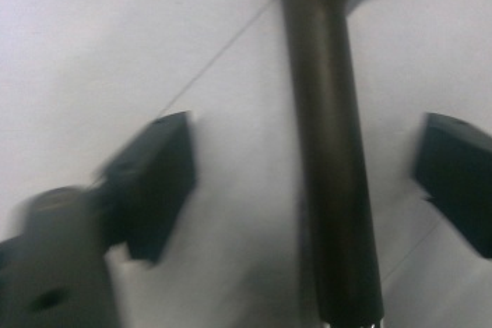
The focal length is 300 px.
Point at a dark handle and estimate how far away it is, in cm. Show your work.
Position in the image: (329, 166)
Opposite edges: (303, 163), (363, 156)
Apparent span = sqrt((363 - 303)**2 + (163 - 156)**2) = 60 px
Actual span ~ 1.7 cm
Distance from the camera = focal length * actual span / apparent span = 300 * 1.7 / 60 = 8.5 cm
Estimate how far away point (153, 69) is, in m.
0.100
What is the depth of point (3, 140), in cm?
10.0
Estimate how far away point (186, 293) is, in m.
0.102
